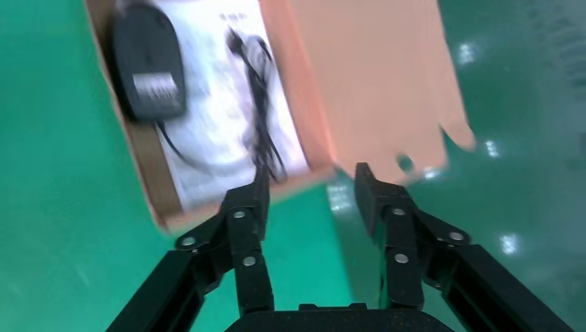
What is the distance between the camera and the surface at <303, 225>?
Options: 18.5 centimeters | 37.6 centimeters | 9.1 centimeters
37.6 centimeters
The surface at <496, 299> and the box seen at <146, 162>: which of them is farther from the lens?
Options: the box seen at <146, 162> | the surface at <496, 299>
the box seen at <146, 162>
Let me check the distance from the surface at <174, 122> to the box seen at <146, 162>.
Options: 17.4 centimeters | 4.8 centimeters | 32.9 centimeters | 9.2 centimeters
4.8 centimeters
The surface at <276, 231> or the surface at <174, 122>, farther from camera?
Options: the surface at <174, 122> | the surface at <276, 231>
the surface at <276, 231>
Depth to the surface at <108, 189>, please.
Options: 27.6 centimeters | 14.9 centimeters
27.6 centimeters
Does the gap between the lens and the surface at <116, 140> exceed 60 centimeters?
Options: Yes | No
No
